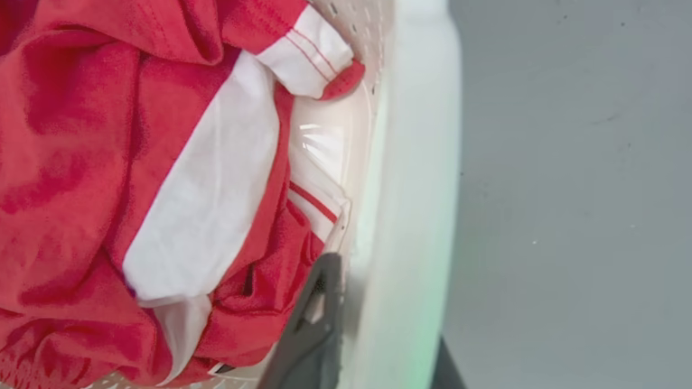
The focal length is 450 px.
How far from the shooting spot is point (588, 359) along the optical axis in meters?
0.248

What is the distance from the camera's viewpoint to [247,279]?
201 millimetres

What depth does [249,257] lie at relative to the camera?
0.621 ft

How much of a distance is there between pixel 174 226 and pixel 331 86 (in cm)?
9.1

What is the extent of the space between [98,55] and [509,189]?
215mm

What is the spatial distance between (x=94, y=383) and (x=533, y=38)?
29.0 cm

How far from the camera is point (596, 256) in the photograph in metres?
0.251

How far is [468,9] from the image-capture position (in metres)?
0.264

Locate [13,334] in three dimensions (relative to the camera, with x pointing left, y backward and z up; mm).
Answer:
(140, -180, -58)

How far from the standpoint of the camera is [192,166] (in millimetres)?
180

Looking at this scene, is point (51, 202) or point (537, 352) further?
point (537, 352)

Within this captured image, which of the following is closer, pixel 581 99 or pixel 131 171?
pixel 131 171

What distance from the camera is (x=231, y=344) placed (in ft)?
0.638

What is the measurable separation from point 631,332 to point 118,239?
270 mm

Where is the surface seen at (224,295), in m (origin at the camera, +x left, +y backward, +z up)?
(0.055, -0.197, -0.045)

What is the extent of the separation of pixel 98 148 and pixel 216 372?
0.373ft

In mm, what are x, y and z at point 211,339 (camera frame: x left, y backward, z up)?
(60, -194, -65)

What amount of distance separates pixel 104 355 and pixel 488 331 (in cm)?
20.3

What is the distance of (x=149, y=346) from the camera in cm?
17.6

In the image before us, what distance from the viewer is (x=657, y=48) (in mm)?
247

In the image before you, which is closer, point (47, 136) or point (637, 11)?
point (47, 136)
